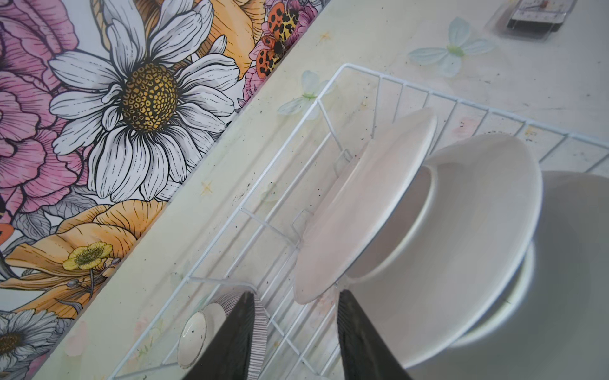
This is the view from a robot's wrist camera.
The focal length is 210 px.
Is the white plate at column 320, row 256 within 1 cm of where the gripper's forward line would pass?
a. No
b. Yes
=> a. No
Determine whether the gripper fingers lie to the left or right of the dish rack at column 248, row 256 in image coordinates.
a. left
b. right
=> b. right
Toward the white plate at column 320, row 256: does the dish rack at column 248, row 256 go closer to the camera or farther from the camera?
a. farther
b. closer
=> b. closer
